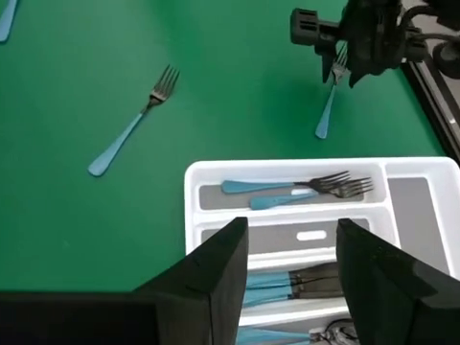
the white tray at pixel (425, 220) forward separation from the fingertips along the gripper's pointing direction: 31 cm
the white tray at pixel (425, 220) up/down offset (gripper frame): 17 cm down
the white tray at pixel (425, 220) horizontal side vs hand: right
